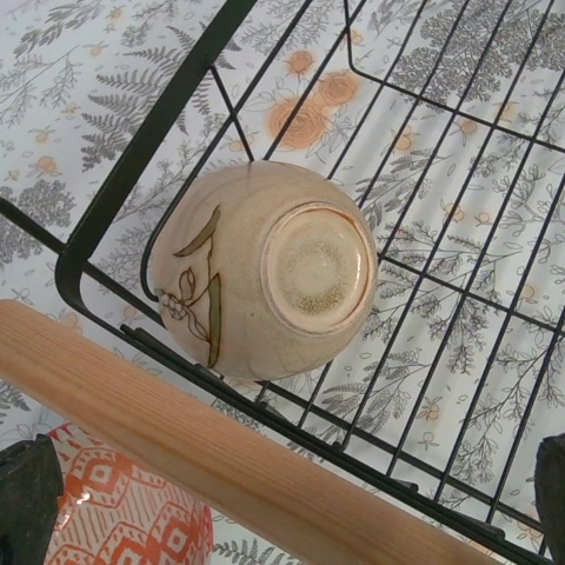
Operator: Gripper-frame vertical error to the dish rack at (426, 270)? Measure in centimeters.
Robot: down 5.8
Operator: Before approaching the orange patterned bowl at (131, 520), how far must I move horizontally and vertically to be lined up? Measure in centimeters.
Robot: left 9.0, then down 17.0
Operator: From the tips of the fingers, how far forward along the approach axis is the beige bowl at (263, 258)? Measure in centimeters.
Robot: 12.7
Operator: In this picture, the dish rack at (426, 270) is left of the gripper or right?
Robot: right
